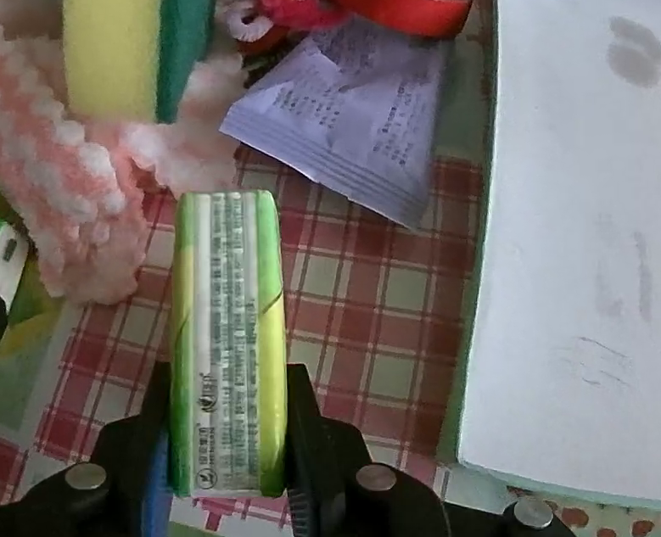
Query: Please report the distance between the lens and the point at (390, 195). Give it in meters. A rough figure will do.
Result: 0.15
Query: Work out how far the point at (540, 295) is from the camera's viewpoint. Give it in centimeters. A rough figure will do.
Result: 15
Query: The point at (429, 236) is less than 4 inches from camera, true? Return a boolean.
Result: false
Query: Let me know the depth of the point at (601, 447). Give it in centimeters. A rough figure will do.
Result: 13
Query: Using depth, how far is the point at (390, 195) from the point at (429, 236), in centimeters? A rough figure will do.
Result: 2
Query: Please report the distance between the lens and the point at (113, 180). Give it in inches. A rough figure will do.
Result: 5
